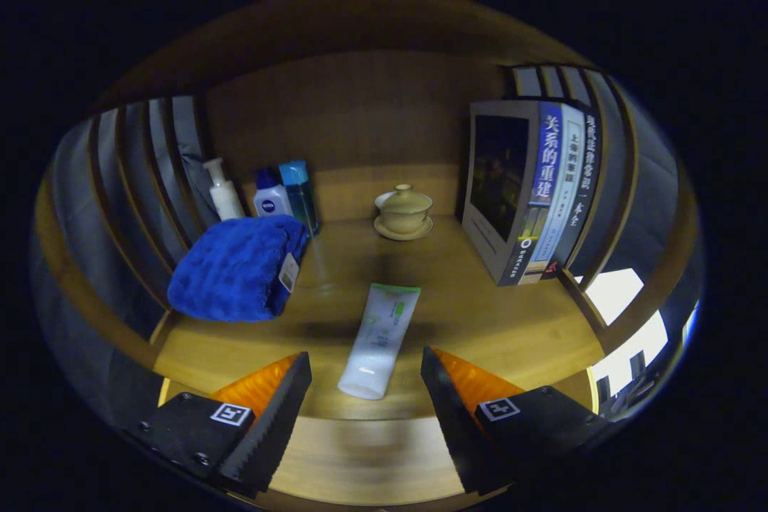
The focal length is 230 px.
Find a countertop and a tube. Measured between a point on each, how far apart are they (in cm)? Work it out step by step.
Countertop: pixel (473, 320), depth ≈ 22.7 cm
Tube: pixel (379, 340), depth ≈ 21.2 cm
Gap in the image plane ≈ 10.4 cm
Depth gap = 22.7 − 21.2 = 1.5 cm
Distance = √(gap in the image plane² + depth gap²) = √(10.4² + 1.5²) = 10.5 cm
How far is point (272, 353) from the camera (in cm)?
21.2
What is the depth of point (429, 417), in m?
0.149
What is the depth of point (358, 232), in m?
0.391
